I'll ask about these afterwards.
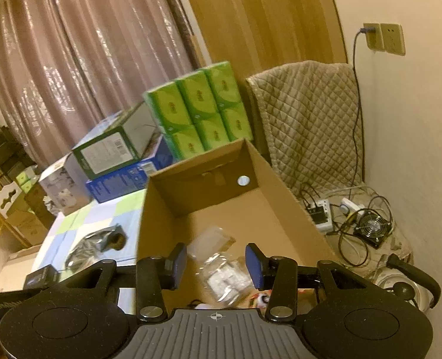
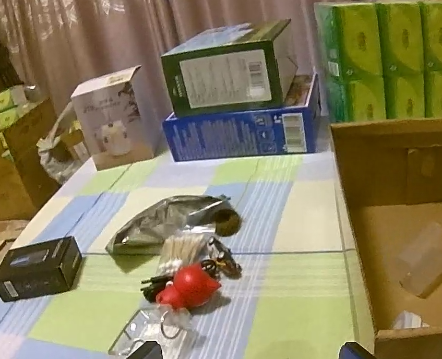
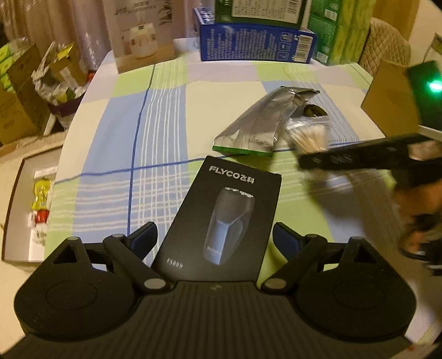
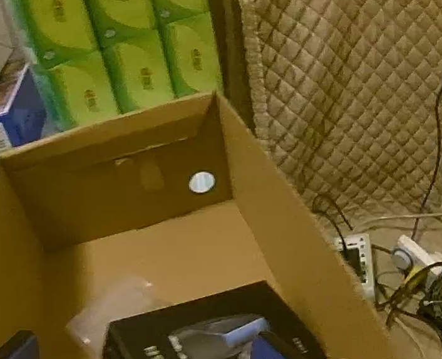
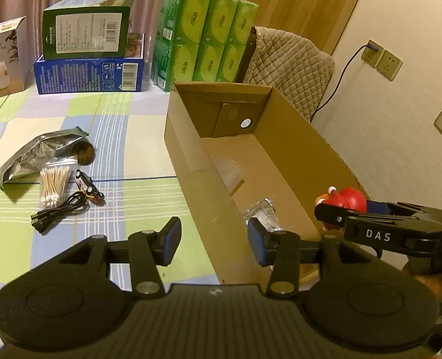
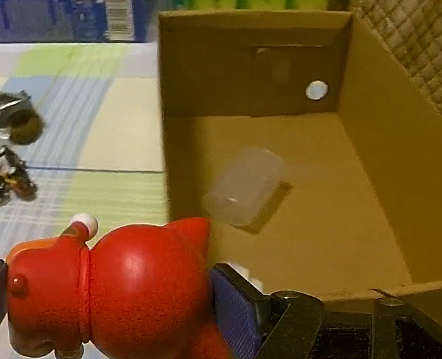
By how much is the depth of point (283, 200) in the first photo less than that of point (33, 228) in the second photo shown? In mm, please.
360 millimetres
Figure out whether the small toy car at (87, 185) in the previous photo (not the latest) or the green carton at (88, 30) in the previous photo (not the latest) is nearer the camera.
the small toy car
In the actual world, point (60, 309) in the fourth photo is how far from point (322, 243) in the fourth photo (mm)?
254 millimetres
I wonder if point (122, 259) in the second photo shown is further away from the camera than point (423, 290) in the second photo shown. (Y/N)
Y
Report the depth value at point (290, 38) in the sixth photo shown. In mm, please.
470 millimetres
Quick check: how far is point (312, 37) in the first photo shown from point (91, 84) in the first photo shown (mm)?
1414 millimetres
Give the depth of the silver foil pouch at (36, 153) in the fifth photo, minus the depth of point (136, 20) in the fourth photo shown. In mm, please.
-290 millimetres
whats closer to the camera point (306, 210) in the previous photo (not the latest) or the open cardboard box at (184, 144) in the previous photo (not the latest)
the open cardboard box at (184, 144) in the previous photo (not the latest)
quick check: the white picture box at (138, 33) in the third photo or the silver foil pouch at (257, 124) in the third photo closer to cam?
the silver foil pouch
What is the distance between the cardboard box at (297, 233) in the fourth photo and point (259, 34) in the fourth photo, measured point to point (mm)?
451 millimetres
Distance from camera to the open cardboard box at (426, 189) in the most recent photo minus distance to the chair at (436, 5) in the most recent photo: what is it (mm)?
-374 millimetres
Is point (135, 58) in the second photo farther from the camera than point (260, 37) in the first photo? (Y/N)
Y
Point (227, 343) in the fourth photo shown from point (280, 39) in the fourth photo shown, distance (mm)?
531 millimetres
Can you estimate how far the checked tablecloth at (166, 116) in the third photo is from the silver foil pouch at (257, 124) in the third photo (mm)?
140 millimetres
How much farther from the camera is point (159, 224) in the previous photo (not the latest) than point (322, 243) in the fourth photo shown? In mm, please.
56 millimetres
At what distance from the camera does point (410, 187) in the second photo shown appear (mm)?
483 millimetres
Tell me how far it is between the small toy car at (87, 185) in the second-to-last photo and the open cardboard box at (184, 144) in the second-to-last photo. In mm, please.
154 millimetres
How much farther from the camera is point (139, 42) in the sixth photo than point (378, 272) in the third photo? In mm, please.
590 millimetres
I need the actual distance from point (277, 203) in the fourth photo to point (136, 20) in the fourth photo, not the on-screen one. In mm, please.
347 millimetres
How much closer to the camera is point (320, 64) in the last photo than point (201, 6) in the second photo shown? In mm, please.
1070 millimetres
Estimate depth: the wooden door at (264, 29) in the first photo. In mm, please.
584 millimetres
